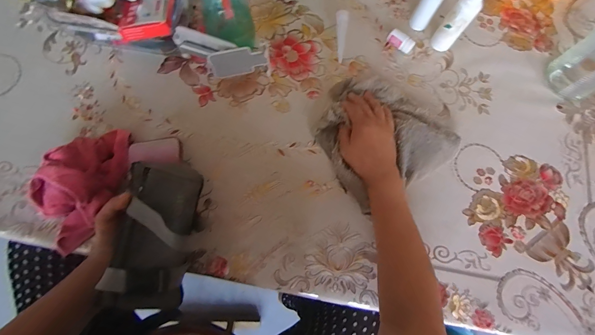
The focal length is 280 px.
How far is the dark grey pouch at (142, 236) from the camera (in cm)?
35.7
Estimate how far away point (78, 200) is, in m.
0.376
